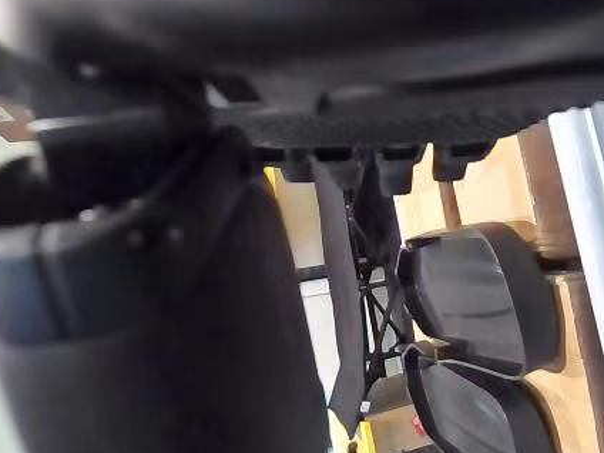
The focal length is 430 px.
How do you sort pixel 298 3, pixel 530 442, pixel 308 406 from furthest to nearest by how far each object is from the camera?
pixel 530 442
pixel 308 406
pixel 298 3

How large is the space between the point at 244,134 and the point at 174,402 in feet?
0.135

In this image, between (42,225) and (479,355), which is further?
(479,355)

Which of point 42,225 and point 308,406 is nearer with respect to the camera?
point 42,225

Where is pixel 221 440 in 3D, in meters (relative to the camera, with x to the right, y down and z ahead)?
(-0.011, 0.030, 0.063)

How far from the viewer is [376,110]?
6.2 centimetres

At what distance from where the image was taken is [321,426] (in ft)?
0.279

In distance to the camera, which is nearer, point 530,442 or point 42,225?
point 42,225

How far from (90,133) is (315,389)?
0.060 m

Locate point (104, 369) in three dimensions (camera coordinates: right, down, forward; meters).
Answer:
(-0.023, 0.017, 0.053)

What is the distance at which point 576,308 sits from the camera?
1.128 ft

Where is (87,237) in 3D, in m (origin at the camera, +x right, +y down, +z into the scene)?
(-0.024, 0.001, 0.051)

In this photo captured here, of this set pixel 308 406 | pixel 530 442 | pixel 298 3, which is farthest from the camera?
pixel 530 442

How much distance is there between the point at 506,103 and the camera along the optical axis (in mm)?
62

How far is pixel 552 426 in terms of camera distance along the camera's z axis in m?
0.403

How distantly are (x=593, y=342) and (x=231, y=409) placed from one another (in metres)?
0.379

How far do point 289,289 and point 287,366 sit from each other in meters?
0.013

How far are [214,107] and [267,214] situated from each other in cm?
2.0

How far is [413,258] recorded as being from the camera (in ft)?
1.898

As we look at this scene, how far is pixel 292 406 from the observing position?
0.075 metres

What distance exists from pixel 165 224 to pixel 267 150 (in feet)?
0.173

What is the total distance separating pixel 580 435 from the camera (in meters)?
0.370

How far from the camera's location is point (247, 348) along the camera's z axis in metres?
0.066
